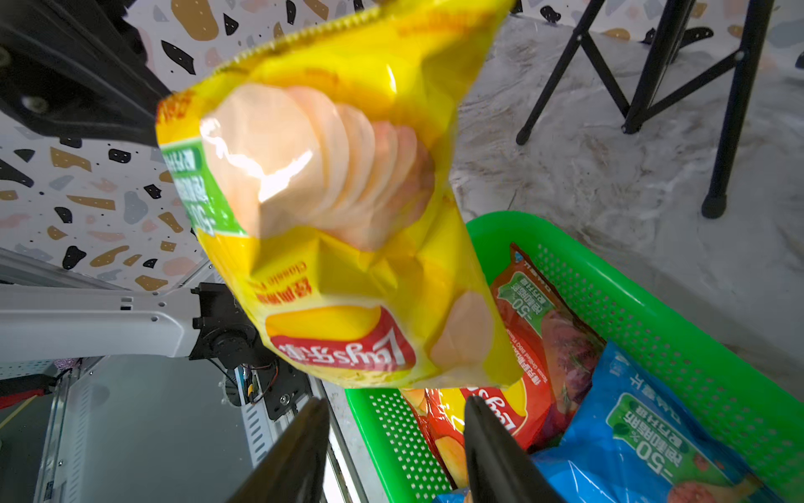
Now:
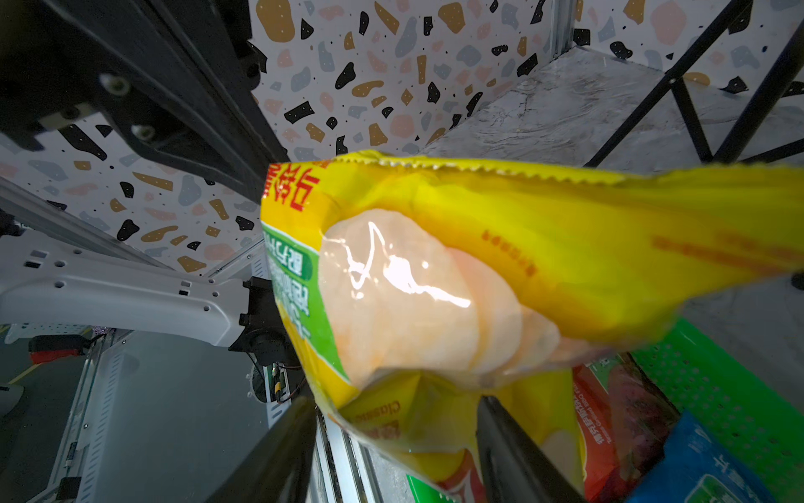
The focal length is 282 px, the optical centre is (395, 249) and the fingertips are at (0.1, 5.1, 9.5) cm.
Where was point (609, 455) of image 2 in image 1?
[546, 393]
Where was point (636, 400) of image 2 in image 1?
[567, 339]
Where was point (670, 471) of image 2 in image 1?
[596, 395]
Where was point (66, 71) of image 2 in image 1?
out of view
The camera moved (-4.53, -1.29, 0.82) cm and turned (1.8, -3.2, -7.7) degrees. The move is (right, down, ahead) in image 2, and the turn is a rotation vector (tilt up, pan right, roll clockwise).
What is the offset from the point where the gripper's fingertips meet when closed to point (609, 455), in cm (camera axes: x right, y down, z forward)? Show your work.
In image 1: (546, 393)
Lens distortion: small
Corrected for the turn = (546, 393) rotated by (-1.8, 3.2, 7.7) degrees = (547, 430)
Disparity in x = 547 − 609 = -62 px
Pixels from centre = 547 − 395 = 152 px
Depth = (focal length × move right − pixels from centre × move ahead) ÷ disparity = (282 × (-4.53) − 152 × 0.82) ÷ (-62) = (-1277.46 − 124.64) ÷ (-62) = -1402.1 ÷ (-62) = 22.6 cm
Right of the camera ≈ 17.2 cm
Down from the camera ≈ 15.5 cm
Offset = (right, down, depth) − fingertips = (17.2, 15.5, 22.6) − (0.1, 5.1, 9.5) = (17.1, 10.4, 13.1) cm
Between the fingers? no
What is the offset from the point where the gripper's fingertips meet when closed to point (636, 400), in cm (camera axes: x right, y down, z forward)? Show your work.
In image 1: (567, 339)
Lens distortion: small
Corrected for the turn = (567, 339) rotated by (-1.8, 3.2, 7.7) degrees = (577, 377)
Disparity in x = 577 − 636 = -59 px
Pixels from centre = 577 − 395 = 182 px
Depth = (focal length × move right − pixels from centre × move ahead) ÷ disparity = (282 × (-4.53) − 182 × 0.82) ÷ (-59) = (-1277.46 − 149.24) ÷ (-59) = -1426.7 ÷ (-59) = 24.2 cm
Right of the camera ≈ 20.7 cm
Down from the camera ≈ 12.1 cm
Offset = (right, down, depth) − fingertips = (20.7, 12.1, 24.2) − (0.1, 5.1, 9.5) = (20.6, 7.0, 14.7) cm
Between the fingers? no
